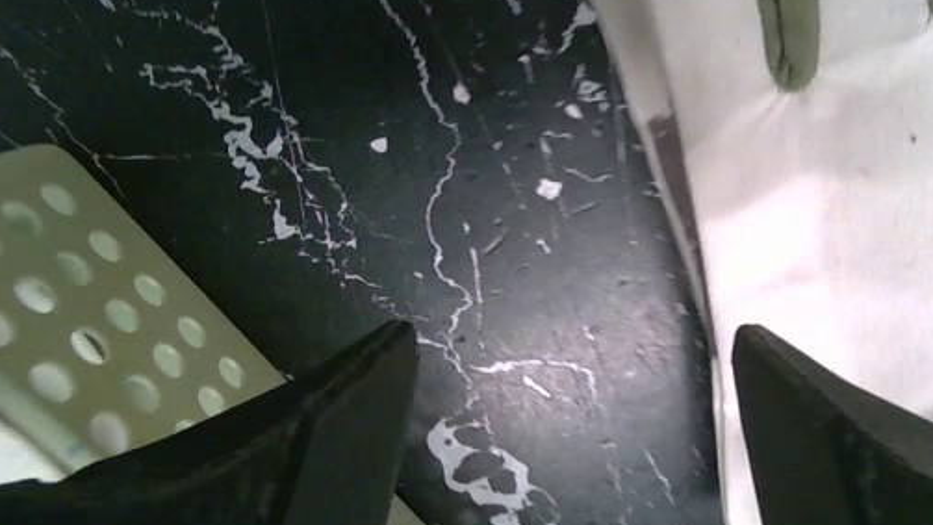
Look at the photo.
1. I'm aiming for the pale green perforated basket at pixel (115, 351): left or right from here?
Hmm, left.
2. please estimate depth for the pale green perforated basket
15.8 cm, roughly.
